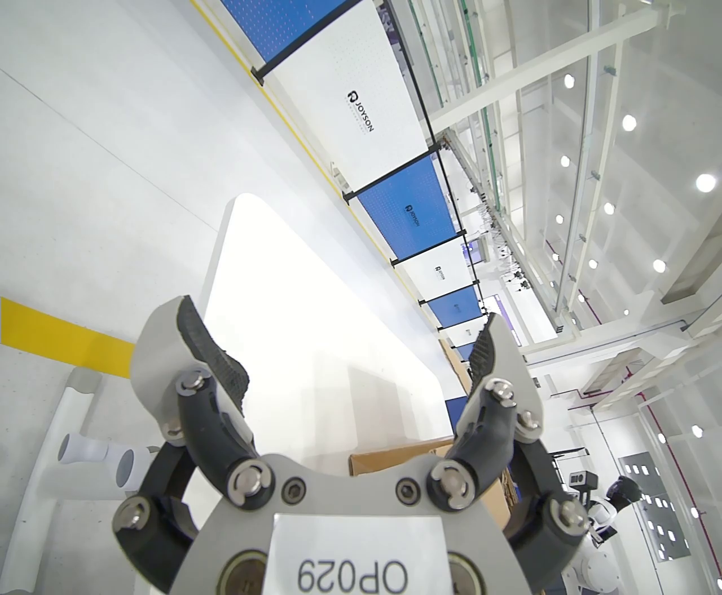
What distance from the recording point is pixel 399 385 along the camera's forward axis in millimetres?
599

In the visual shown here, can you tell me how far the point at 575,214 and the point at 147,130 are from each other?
6.01 metres

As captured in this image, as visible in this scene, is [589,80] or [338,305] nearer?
[338,305]

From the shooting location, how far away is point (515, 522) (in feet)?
0.23

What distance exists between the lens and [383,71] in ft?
6.92

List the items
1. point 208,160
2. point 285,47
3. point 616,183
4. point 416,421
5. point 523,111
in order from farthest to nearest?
point 523,111
point 616,183
point 285,47
point 208,160
point 416,421

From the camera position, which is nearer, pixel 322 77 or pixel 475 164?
pixel 322 77

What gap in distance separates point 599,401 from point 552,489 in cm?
989.9

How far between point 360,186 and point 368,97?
0.88 metres

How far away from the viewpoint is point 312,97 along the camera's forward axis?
225.7 cm

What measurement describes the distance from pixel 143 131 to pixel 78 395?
3.352ft

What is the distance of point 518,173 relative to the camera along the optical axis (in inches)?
239.16

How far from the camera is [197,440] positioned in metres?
0.07

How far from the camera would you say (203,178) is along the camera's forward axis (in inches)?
48.13

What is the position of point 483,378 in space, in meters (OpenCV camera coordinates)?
(0.043, 0.024, 0.086)

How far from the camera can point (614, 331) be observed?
5490 mm

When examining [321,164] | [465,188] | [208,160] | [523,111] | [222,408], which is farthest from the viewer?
[465,188]

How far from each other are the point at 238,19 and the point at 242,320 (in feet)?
8.63

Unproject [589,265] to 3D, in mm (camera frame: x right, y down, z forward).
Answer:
(5302, -866, 5765)

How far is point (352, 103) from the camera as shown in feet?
7.58

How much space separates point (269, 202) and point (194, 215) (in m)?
0.63

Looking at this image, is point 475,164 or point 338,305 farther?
point 475,164

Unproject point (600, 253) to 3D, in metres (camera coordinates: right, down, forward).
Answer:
(5.224, -1.051, 5.384)
